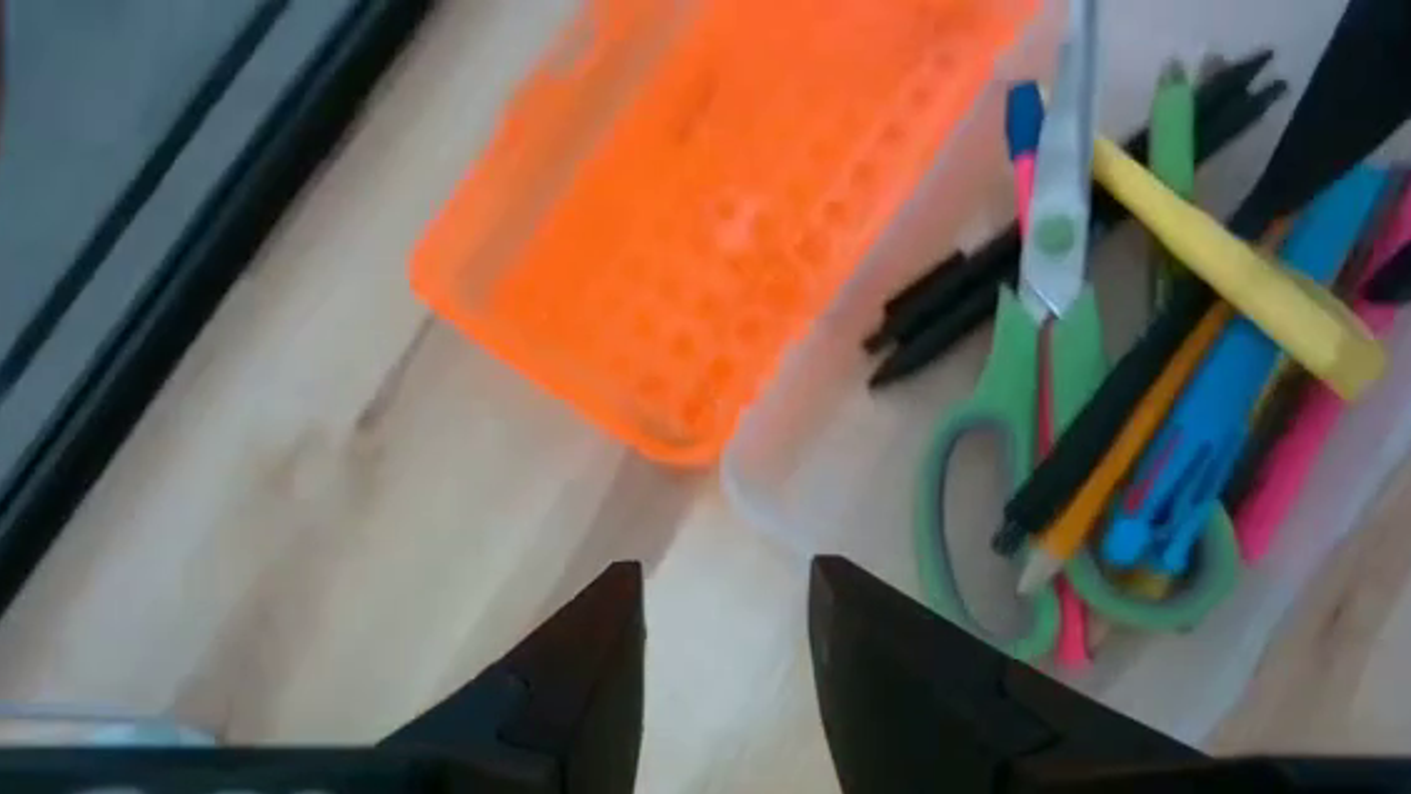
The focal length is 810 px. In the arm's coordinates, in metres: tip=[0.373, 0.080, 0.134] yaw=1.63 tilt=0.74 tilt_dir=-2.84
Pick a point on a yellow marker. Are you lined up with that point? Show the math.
Yellow marker: pixel (1237, 263)
Where the gripper would land if lowered straight down: (802, 689)
Offset right in the picture ≈ 0.115 m
Offset up in the picture ≈ 0.092 m
Picture right, in the arm's axes = (cos(yaw), sin(yaw)) = (cos(1.63), sin(1.63)) = (-0.059, 0.998)
Picture up, in the arm's axes = (-sin(yaw), cos(yaw)) = (-0.998, -0.059)
Move = offset right · picture right + offset up · picture up = 0.115 · (-0.059, 0.998) + 0.092 · (-0.998, -0.059) = (-0.099, 0.109) m
New position = tip + move = (0.373, 0.080) + (-0.099, 0.109) = (0.274, 0.189) m
Length of the move = √((-0.099)² + 0.109²) = 0.147 m
Lined up (within 0.02 m)? 0.147 ≥ 0.02, so no
